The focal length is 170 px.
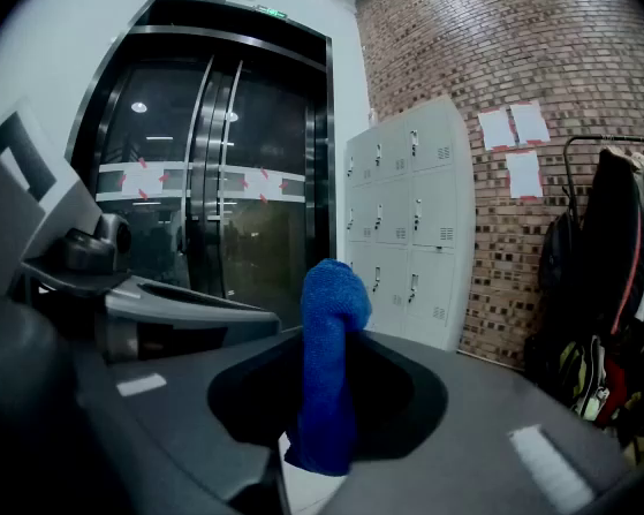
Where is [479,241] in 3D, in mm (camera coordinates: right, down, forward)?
(1087, -97, 933)

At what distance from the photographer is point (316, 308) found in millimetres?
88

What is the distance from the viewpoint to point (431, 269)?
2.902 ft

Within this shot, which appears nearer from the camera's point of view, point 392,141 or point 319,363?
point 319,363

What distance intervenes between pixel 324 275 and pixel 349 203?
1435 millimetres

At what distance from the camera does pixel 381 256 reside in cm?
118.8

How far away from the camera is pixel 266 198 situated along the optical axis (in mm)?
1329

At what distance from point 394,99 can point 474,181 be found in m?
1.200

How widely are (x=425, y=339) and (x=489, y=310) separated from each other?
53.9cm

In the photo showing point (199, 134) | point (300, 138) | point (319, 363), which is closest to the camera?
point (319, 363)

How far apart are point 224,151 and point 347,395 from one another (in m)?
1.513

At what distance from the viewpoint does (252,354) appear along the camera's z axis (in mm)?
69

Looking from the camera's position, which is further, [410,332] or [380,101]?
[380,101]

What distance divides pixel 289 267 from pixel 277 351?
146.4cm

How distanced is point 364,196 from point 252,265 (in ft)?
3.385

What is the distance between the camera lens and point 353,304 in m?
0.090

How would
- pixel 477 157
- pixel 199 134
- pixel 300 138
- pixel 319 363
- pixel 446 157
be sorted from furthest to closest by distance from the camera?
pixel 300 138, pixel 199 134, pixel 477 157, pixel 446 157, pixel 319 363

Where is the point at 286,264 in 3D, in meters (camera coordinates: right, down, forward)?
(-0.309, 0.061, 1.493)

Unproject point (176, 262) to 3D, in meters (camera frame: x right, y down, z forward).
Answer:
(-1.022, 0.045, 1.041)

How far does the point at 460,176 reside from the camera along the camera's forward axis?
706mm

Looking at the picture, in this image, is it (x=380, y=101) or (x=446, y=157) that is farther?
(x=380, y=101)

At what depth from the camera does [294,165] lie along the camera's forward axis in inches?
55.49

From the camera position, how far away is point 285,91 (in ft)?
3.991
